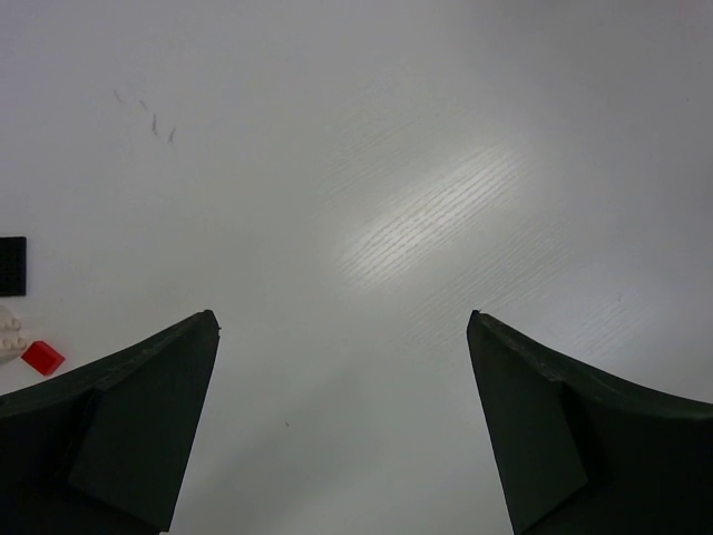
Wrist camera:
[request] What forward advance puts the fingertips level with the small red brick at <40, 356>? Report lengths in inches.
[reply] 3.3 in
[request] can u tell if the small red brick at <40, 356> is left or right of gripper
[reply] Left
